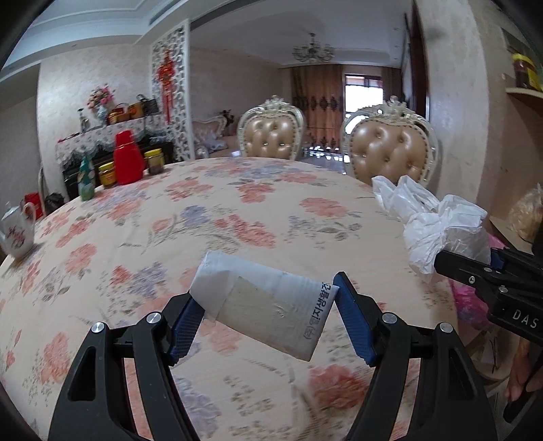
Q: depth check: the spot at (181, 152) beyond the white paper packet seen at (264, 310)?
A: Yes.
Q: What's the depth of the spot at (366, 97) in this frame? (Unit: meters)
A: Roughly 4.191 m.
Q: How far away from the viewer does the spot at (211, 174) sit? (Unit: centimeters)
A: Roughly 73.2 cm.
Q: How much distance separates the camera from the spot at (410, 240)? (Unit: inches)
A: Roughly 5.7 in.
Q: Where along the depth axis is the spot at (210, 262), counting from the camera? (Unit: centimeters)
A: Roughly 9.4 cm.
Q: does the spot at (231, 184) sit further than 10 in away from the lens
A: Yes.
